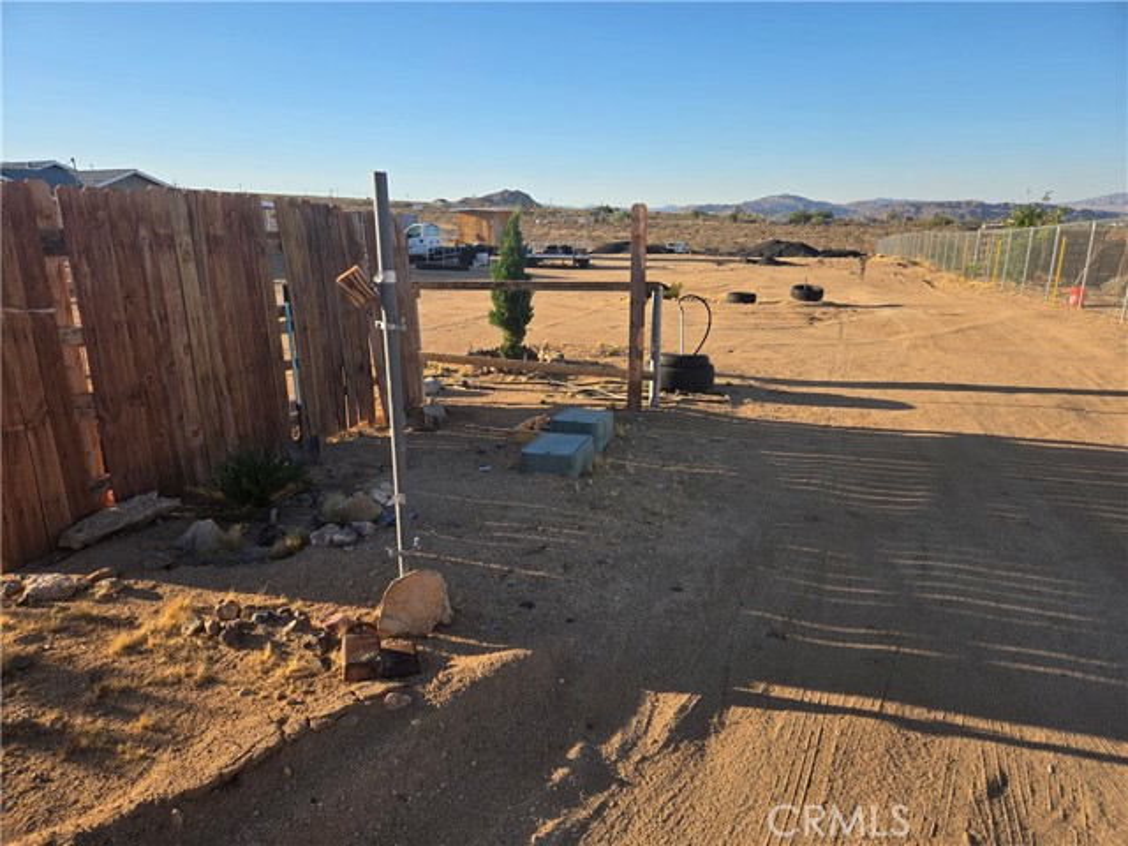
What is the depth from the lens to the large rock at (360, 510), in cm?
434.5
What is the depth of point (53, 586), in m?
3.422
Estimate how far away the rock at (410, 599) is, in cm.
312.7
